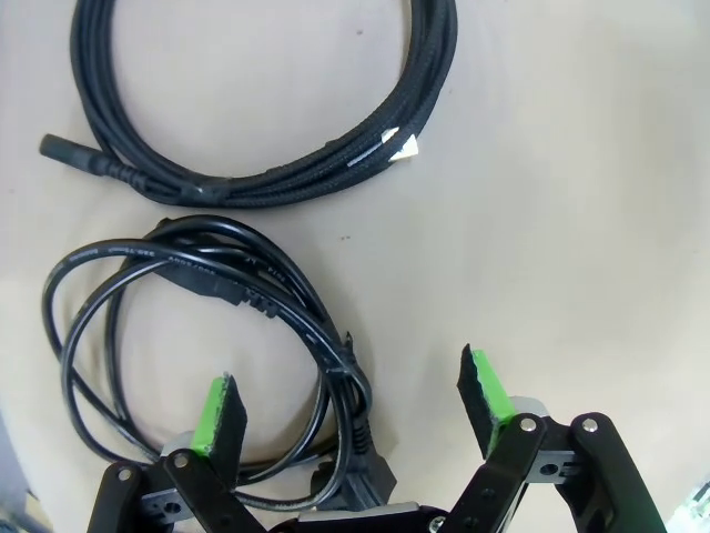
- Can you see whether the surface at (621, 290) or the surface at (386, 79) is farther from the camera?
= surface at (621, 290)
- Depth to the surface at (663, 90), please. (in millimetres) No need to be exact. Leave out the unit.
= 142
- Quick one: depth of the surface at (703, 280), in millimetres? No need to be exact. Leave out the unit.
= 175
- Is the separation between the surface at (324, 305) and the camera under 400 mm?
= Yes
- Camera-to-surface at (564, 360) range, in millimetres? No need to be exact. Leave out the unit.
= 186
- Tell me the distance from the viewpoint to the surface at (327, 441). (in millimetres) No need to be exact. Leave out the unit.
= 197
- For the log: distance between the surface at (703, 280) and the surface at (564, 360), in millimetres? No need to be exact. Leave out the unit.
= 108
